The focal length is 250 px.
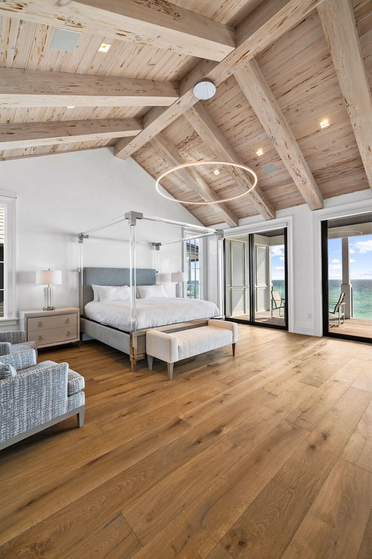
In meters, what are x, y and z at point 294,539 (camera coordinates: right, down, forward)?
(0.49, 1.18, 1.15)

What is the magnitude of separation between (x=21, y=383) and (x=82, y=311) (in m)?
3.35

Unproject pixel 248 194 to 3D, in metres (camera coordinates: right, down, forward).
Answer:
(1.36, -1.84, 5.49)

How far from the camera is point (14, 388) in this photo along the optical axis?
62.1 inches

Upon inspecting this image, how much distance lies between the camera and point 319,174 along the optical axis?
4586 mm

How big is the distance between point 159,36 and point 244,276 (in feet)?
17.0

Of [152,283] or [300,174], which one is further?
[152,283]

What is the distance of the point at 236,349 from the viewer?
163 inches

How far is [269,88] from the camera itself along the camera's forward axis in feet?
11.7

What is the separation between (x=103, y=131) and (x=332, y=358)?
4875mm

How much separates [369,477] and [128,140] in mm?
5609

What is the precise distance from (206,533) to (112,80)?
161 inches

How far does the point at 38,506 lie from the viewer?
4.30ft

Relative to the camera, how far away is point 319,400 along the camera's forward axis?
242 centimetres

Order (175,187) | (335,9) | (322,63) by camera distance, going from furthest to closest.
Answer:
1. (175,187)
2. (322,63)
3. (335,9)

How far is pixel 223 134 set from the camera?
4520 millimetres

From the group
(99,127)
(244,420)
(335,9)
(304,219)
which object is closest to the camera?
(244,420)

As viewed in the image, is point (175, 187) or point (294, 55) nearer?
point (294, 55)

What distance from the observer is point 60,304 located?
4.72 meters

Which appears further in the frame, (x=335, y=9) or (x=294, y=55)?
(x=294, y=55)

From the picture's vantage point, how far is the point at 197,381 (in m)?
2.86

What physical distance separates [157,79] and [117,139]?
212cm

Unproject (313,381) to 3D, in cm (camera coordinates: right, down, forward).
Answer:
(144, 115, 286)
